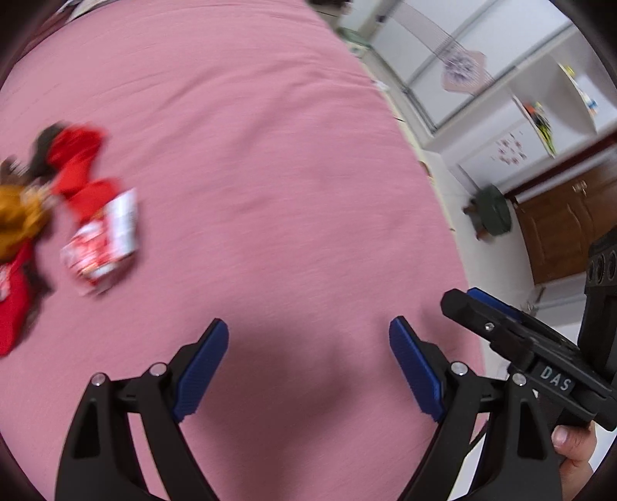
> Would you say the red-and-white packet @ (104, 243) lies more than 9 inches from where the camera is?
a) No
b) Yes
a
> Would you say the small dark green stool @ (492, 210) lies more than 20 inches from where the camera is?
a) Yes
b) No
a
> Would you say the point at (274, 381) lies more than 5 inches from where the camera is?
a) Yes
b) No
a
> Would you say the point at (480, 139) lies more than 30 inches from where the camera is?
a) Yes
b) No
a
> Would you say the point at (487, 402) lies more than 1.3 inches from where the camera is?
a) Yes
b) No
a
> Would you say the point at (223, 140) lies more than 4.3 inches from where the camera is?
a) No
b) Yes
b
